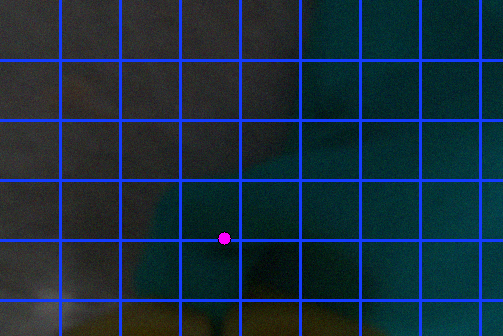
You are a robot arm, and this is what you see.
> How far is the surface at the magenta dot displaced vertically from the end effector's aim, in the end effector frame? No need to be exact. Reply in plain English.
Nudge it 2 centimetres up.
